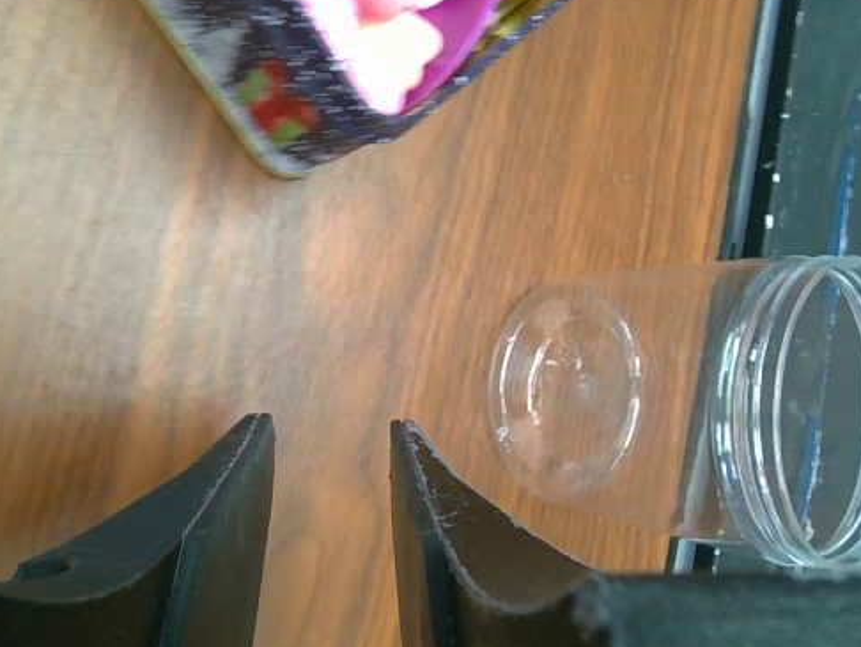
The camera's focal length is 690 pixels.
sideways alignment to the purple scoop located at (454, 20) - 0.030 m to the right
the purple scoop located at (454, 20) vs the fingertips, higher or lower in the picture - higher
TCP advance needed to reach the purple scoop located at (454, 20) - 0.091 m
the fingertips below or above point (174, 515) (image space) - above
